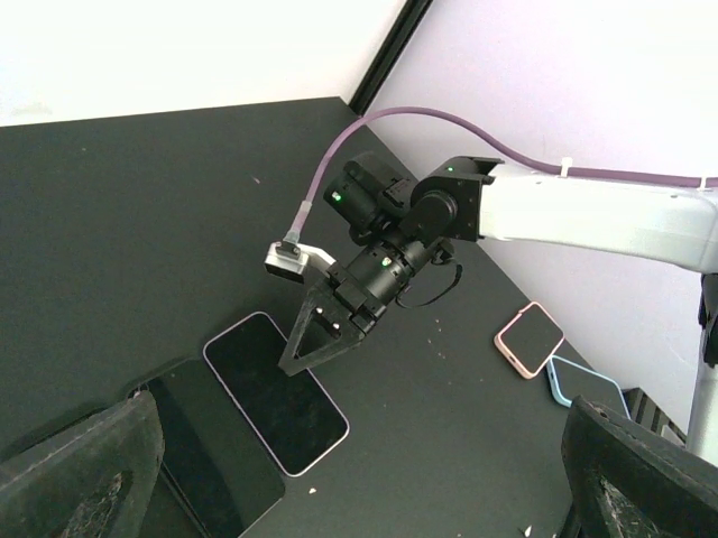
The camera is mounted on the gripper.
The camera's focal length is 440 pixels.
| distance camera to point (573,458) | 9.1 cm |
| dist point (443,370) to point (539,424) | 15.5 cm |
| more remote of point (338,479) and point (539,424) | Point (539,424) |
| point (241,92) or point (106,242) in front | Point (106,242) |
